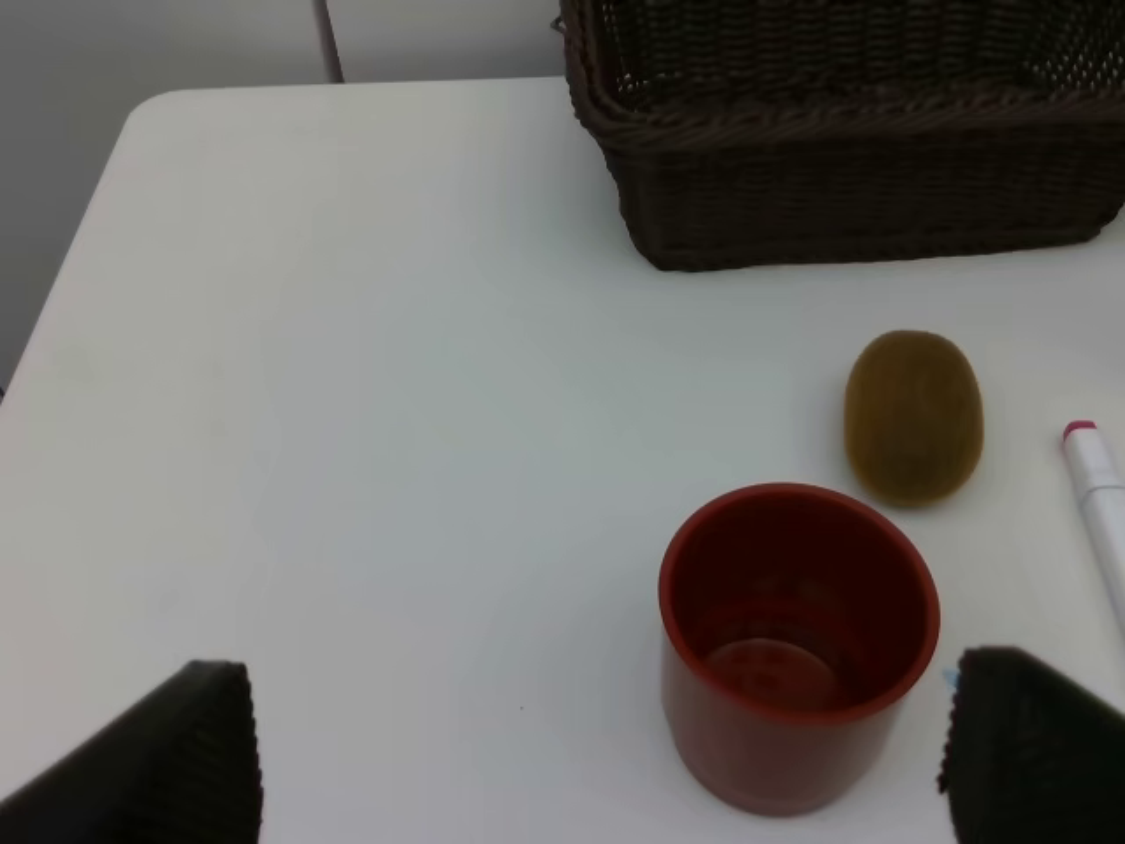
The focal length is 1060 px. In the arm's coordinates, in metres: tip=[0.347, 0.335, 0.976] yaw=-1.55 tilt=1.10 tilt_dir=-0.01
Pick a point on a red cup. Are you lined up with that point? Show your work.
Red cup: at (800, 644)
Going straight down, the gripper lands: below the picture
Error right in the picture ≈ 0.099 m
Error up in the picture ≈ 0.137 m
Picture right, in the arm's axes = (cos(yaw), sin(yaw)) = (cos(-1.55), sin(-1.55)) = (0.021, -1.000)
Picture up, in the arm's axes = (-sin(yaw), cos(yaw)) = (1.000, 0.021)
Move = error right × picture right + error up × picture up = 0.099 × (0.021, -1.000) + 0.137 × (1.000, 0.021) = (0.139, -0.096) m
Target = tip + move = (0.347, 0.335) + (0.139, -0.096) = (0.486, 0.239) m
Length of the move = √(0.139² + (-0.096)²) = 0.169 m
Lined up (within 0.02 m)? 0.169 ≥ 0.02, so no
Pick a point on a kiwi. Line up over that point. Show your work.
Kiwi: at (914, 415)
Going straight down, the gripper lands: below the picture
Error right in the picture ≈ 0.153 m
Error up in the picture ≈ 0.228 m
Picture right, in the arm's axes = (cos(yaw), sin(yaw)) = (cos(-1.55), sin(-1.55)) = (0.021, -1.000)
Picture up, in the arm's axes = (-sin(yaw), cos(yaw)) = (1.000, 0.021)
Move = error right × picture right + error up × picture up = 0.153 × (0.021, -1.000) + 0.228 × (1.000, 0.021) = (0.231, -0.148) m
Target = tip + move = (0.347, 0.335) + (0.231, -0.148) = (0.578, 0.187) m
Length of the move = √(0.231² + (-0.148)²) = 0.274 m
Lined up before the move (within 0.02 m)? 0.274 ≥ 0.02, so no
